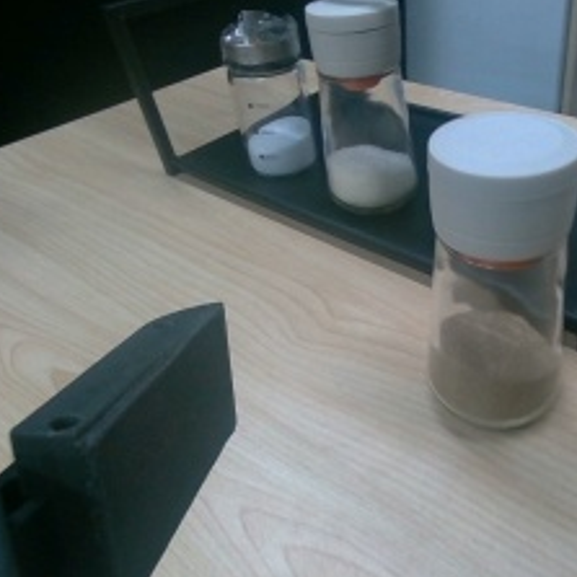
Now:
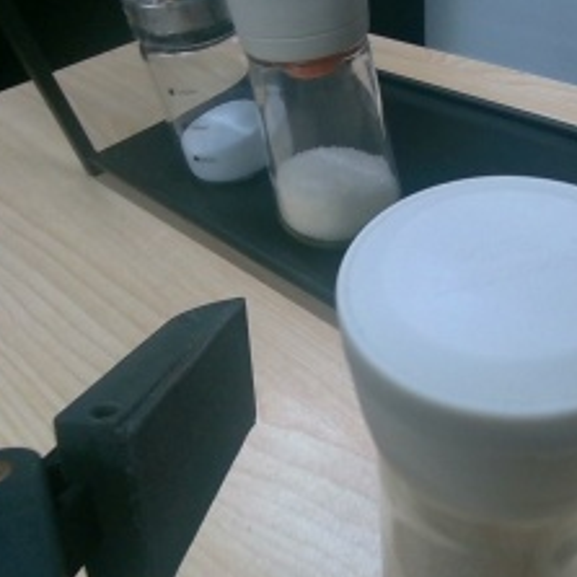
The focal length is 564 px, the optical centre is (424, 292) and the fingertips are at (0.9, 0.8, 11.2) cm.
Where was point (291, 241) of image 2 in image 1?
[338, 210]
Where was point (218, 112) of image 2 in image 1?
[277, 124]
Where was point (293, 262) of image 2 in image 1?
[343, 221]
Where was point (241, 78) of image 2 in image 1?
[295, 99]
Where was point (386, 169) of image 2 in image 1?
[409, 160]
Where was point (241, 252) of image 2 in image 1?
[300, 221]
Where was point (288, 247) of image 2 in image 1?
[337, 213]
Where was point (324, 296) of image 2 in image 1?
[365, 241]
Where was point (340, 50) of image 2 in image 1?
[381, 71]
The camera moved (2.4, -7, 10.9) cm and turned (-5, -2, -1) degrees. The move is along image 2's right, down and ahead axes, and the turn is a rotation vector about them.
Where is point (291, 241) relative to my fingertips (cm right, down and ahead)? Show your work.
Match in image 1: (338, 210)
Lens distortion: small
Without the rotation = (338, 210) rotated by (5, 2, 1) degrees = (359, 158)
Disparity in y = 158 - 241 = -83 px
Pixels from centre = 158 - 292 = -134 px
Depth = (focal length · move down - pixels from centre · move ahead) / disparity = (564 · (-7) - (-134) · 10.9) / (-83) = (-3948 - (-1460.6)) / (-83) = -2487.4 / (-83) = 30.0 cm
Right of the camera = (x - centre x) · depth / focal length = (291 - 424) · 30.0 / 564 = -7.1 cm
Down from the camera = (y - centre y) · depth / focal length = (241 - 292) · 30.0 / 564 = -2.7 cm
From the fingertips = (right, down, depth) - fingertips = (-7.1, -2.7, 30.0) - (0.9, 0.8, 11.2) = (-8.0, -3.5, 18.8) cm
Would closing now pinch that exact spot? no
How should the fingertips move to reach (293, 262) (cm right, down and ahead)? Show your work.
Match in image 1: (343, 221)
Lens distortion: small
Without the rotation = (343, 221) rotated by (5, 2, 1) degrees = (364, 169)
Disparity in y = 169 - 262 = -93 px
Pixels from centre = 169 - 292 = -123 px
Depth = (focal length · move down - pixels from centre · move ahead) / disparity = (564 · (-7) - (-123) · 10.9) / (-93) = (-3948 - (-1340.7)) / (-93) = -2607.3 / (-93) = 28.0 cm
Right of the camera = (x - centre x) · depth / focal length = (293 - 424) · 28.0 / 564 = -6.5 cm
Down from the camera = (y - centre y) · depth / focal length = (262 - 292) · 28.0 / 564 = -1.5 cm
From the fingertips = (right, down, depth) - fingertips = (-6.5, -1.5, 28.0) - (0.9, 0.8, 11.2) = (-7.4, -2.3, 16.8) cm
Would closing now pinch that exact spot? no
